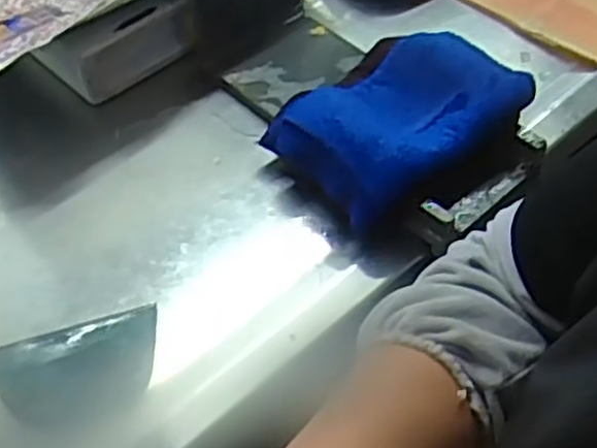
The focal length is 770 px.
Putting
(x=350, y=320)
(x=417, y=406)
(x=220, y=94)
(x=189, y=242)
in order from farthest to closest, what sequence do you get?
1. (x=220, y=94)
2. (x=189, y=242)
3. (x=350, y=320)
4. (x=417, y=406)

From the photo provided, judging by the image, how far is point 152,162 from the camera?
547mm

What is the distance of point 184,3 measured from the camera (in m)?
0.582

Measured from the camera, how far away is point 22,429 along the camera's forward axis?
43.1 centimetres

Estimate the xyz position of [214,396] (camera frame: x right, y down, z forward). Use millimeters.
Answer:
(-46, 95, 430)

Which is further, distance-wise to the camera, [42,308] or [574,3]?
[574,3]

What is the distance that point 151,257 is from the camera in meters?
0.505

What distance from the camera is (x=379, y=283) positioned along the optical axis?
488 mm

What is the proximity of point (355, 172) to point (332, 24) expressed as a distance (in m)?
0.200

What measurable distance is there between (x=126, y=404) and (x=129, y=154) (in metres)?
0.198

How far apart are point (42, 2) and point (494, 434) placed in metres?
0.440

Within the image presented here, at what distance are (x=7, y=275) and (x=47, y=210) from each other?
54 millimetres

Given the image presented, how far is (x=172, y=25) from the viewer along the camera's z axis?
589mm

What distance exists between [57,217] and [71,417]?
14.4 centimetres

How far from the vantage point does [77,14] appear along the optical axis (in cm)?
53.6

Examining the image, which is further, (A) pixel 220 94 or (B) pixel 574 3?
(B) pixel 574 3

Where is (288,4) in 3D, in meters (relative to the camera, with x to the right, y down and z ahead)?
(-0.008, -0.178, 0.630)

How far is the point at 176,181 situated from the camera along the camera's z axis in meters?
0.536

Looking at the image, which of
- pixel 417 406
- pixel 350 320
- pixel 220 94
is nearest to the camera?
pixel 417 406

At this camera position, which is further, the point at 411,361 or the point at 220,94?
the point at 220,94

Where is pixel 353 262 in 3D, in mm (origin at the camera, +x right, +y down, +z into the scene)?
(35, 25, 499)

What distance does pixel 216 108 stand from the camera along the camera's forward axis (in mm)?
575

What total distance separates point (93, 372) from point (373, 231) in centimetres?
19.0
